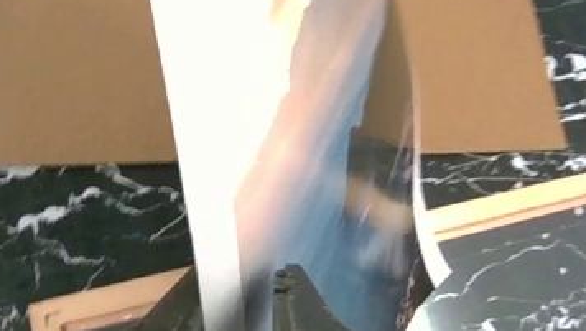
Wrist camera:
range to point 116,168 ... 45 centimetres
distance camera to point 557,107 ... 55 centimetres
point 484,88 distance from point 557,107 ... 6 centimetres
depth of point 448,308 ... 47 centimetres
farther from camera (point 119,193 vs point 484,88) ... Point 484,88
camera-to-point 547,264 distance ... 50 centimetres
